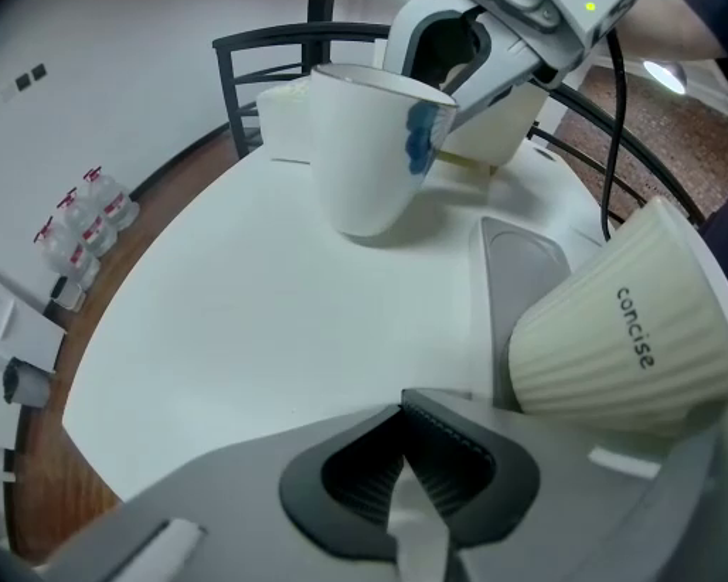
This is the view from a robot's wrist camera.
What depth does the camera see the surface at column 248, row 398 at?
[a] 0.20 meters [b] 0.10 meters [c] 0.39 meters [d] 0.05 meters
[b]
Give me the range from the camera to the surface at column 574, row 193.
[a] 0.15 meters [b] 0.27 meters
[b]
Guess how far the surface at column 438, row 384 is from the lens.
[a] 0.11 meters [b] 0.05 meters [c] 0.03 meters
[a]
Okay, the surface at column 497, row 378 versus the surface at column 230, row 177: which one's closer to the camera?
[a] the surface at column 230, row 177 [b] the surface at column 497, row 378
[b]
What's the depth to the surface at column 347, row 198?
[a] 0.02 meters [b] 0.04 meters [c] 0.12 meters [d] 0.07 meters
[c]
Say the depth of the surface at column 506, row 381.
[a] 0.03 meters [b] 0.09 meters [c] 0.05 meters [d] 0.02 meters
[b]
